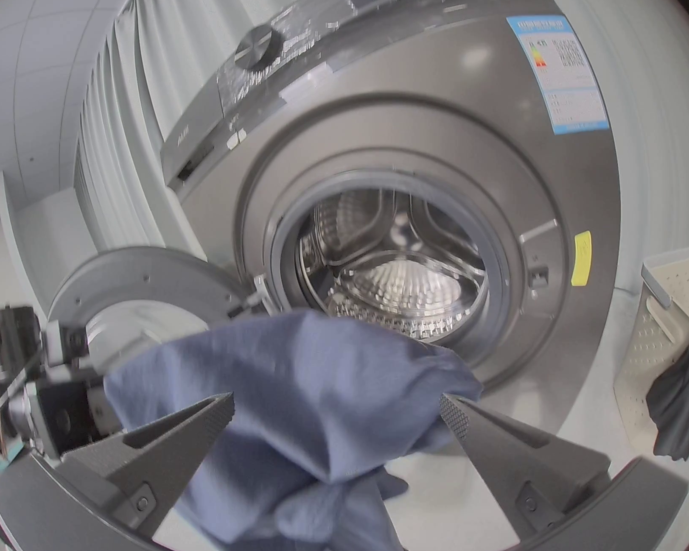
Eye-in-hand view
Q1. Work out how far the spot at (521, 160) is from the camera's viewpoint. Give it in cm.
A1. 15 cm or so.

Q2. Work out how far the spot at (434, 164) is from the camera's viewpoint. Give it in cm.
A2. 19 cm or so.

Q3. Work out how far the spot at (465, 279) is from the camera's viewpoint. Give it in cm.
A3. 51 cm or so.

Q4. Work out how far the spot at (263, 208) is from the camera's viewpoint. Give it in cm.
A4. 28 cm or so.

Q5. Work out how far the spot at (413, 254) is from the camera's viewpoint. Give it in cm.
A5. 53 cm or so.

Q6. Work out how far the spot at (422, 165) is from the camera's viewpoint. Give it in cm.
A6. 19 cm or so.

